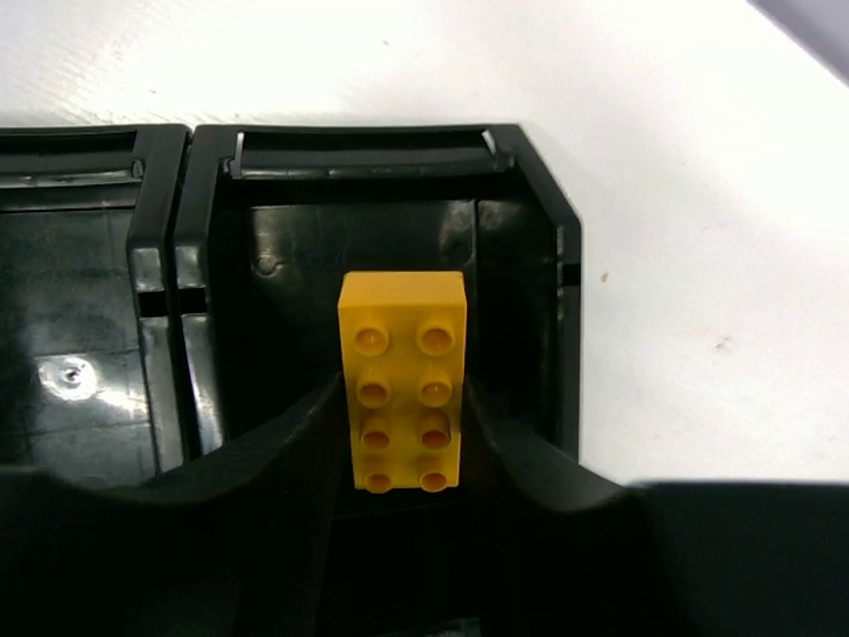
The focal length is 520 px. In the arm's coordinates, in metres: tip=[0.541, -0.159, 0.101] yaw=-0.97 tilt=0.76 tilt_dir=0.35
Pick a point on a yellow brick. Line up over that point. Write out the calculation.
Yellow brick: at (402, 319)
Where the gripper would land: (402, 383)
Error right in the image ~ -0.005 m
Error up in the image ~ 0.021 m
Image right, in the arm's axes = (cos(yaw), sin(yaw)) = (cos(-0.97), sin(-0.97)) = (0.565, -0.825)
Image up, in the arm's axes = (-sin(yaw), cos(yaw)) = (0.825, 0.565)
Move = error right * image right + error up * image up = -0.005 * (0.565, -0.825) + 0.021 * (0.825, 0.565) = (0.015, 0.016) m
Goal = tip + move = (0.541, -0.159) + (0.015, 0.016) = (0.556, -0.143) m
Distance to move = sqrt(0.015**2 + 0.016**2) = 0.022 m
Lined up already (within 0.02 m)? 0.022 >= 0.02, so no
